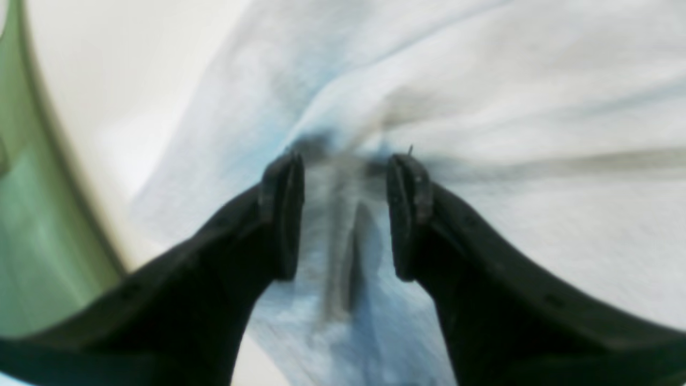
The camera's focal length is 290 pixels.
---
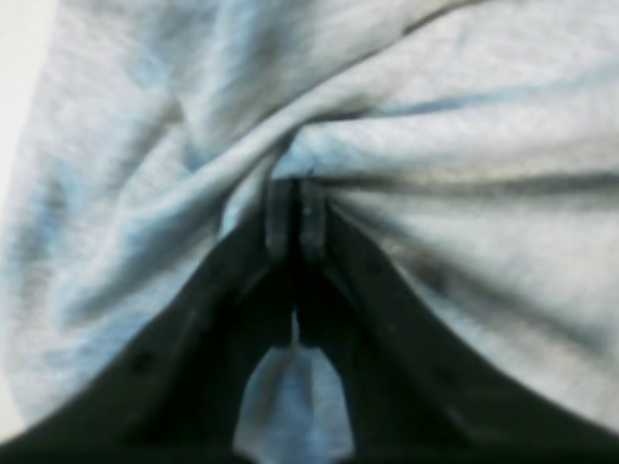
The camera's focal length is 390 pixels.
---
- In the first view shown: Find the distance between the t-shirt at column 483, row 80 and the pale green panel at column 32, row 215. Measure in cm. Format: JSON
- {"value_cm": 31.5}
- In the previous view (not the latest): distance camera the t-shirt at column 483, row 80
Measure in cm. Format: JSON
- {"value_cm": 14.6}
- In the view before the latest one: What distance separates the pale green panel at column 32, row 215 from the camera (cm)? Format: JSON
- {"value_cm": 20.9}
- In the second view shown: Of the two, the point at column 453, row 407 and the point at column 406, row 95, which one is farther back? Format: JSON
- {"value": "point at column 406, row 95"}
